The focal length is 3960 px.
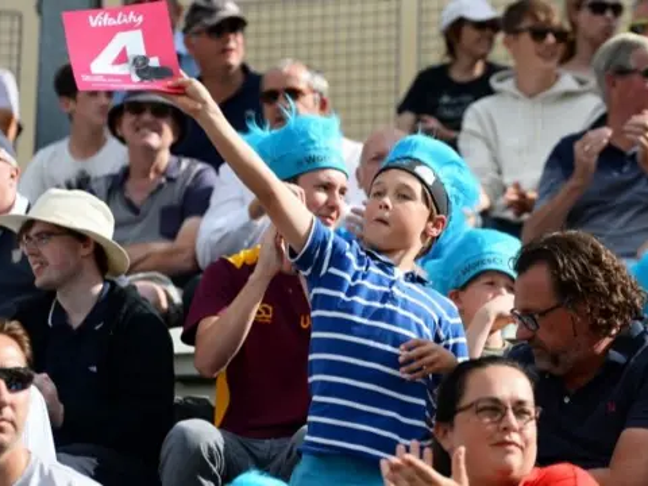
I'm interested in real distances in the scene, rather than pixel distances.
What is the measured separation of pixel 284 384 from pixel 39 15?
7.98 m

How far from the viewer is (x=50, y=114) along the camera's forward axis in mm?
22558

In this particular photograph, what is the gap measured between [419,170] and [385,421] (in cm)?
100

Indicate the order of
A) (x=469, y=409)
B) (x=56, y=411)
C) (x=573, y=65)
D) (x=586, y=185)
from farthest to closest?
(x=573, y=65)
(x=586, y=185)
(x=56, y=411)
(x=469, y=409)

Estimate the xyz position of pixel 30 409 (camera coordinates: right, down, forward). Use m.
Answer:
(-0.95, 0.54, 12.74)

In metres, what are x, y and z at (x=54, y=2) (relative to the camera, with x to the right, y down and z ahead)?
(-1.49, -1.33, 21.82)

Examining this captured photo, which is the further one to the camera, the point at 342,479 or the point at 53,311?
the point at 53,311

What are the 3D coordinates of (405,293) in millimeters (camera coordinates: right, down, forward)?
(246, 152, 11915)

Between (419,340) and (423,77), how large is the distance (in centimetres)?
1057

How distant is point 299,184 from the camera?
46.9 feet

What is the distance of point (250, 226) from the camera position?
17.6m

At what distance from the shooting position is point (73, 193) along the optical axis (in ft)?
52.8

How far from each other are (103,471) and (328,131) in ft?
4.94

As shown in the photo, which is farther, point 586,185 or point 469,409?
point 586,185

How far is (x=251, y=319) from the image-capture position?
1392cm

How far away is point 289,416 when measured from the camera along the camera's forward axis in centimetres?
1445

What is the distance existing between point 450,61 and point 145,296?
5.30 metres

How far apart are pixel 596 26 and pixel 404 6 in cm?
385

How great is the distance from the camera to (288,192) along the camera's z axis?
11289 millimetres

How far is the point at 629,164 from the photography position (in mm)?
18301

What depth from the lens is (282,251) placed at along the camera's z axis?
13.5 metres

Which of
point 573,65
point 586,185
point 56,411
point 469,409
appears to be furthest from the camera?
point 573,65

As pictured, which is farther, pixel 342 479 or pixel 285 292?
pixel 285 292
